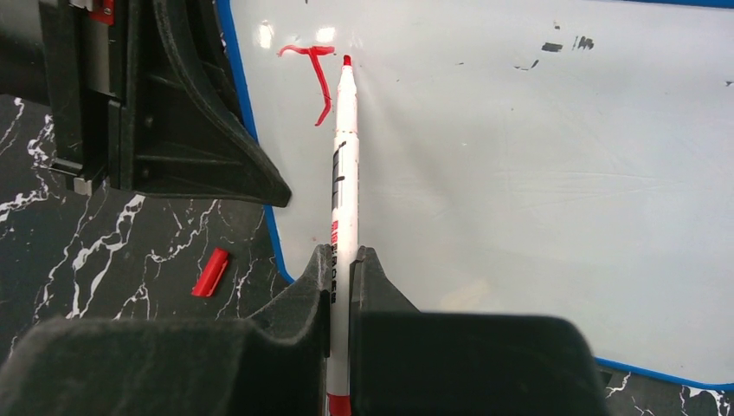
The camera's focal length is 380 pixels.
Find the distance between pixel 278,71 and the camera. Measure in mm. A rough figure will do.
Maybe 165mm.
Pixel 466,220 or pixel 627,33, which one's closer?
Pixel 627,33 is closer to the camera.
Pixel 627,33 to pixel 144,289, how far? Measure in mm. A rough figure will do.
About 364mm apart.
